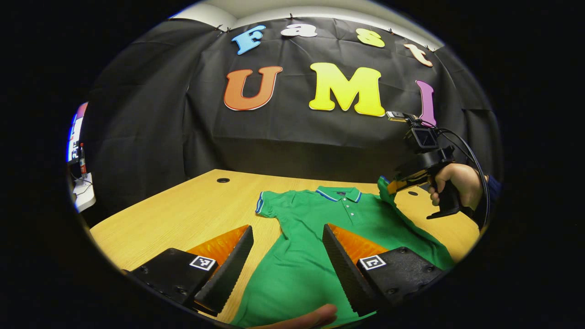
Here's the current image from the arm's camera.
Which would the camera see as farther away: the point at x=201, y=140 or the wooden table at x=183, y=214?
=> the point at x=201, y=140
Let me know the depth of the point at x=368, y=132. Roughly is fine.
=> 53 centimeters
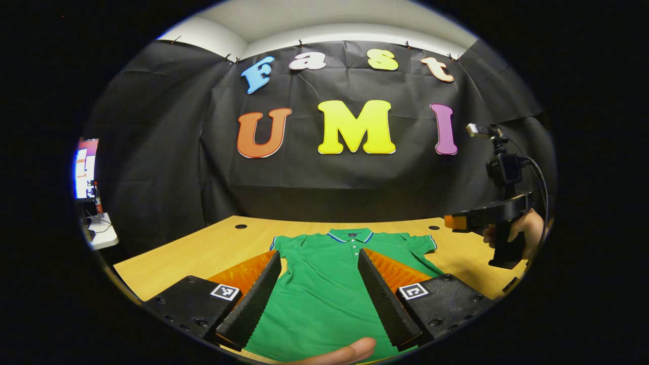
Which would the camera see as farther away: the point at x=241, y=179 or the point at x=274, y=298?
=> the point at x=241, y=179
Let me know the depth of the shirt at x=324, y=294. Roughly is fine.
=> 25 centimeters
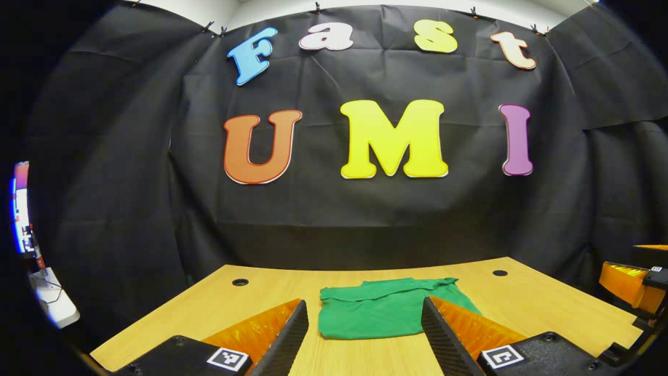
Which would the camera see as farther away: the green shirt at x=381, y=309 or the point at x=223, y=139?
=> the point at x=223, y=139
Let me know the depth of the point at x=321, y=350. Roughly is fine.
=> 32 centimeters
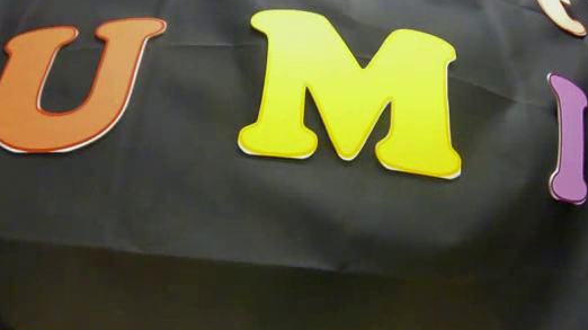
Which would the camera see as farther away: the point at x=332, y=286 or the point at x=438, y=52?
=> the point at x=438, y=52
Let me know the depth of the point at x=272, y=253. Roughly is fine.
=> 47 centimeters
